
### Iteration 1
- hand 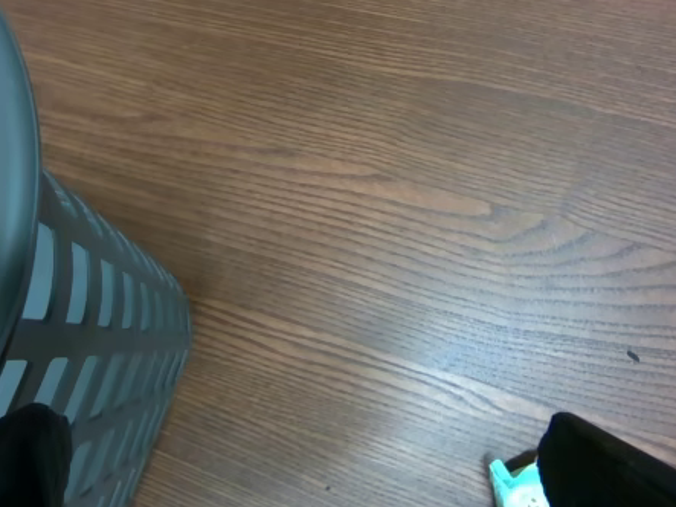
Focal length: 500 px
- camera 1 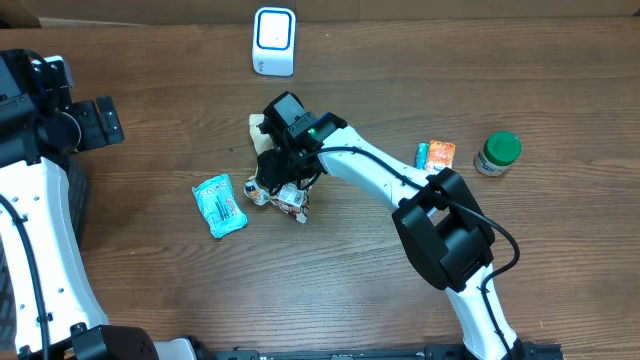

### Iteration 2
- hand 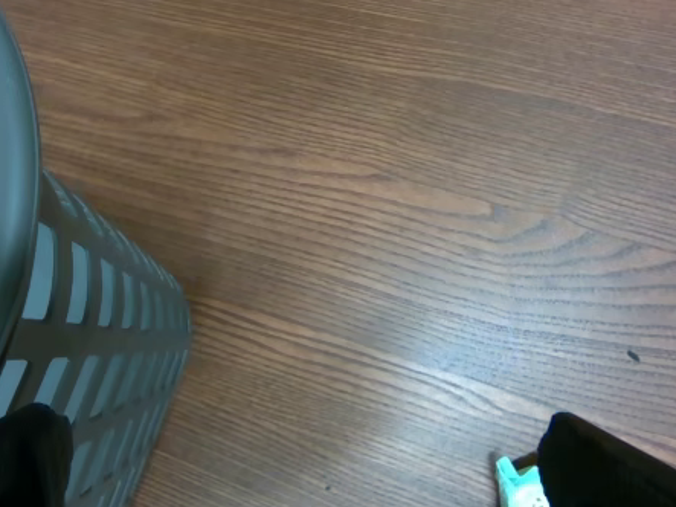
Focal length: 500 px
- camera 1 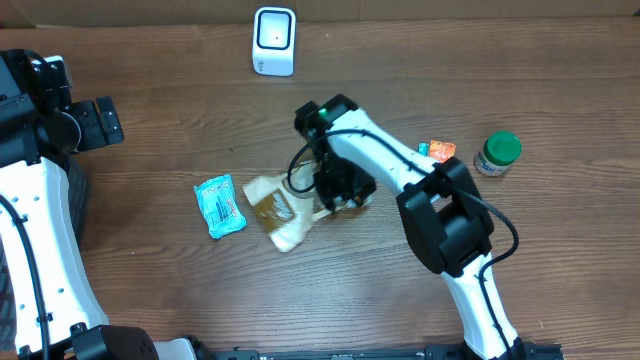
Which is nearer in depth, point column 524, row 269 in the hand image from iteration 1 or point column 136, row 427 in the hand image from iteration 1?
Point column 136, row 427 in the hand image from iteration 1.

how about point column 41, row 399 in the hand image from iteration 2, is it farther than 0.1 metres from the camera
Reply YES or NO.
YES.

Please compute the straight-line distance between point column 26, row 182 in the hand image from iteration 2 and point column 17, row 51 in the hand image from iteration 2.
Approx. 0.028 metres.

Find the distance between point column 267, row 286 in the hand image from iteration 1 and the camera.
Approx. 0.355 metres.

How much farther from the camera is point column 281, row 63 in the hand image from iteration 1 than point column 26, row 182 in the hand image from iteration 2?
0.308 metres.

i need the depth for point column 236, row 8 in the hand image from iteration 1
Approx. 0.400 metres.

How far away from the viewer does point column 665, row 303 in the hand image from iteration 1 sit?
Approx. 0.347 metres.

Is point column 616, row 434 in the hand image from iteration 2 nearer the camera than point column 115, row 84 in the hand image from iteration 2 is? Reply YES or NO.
YES.

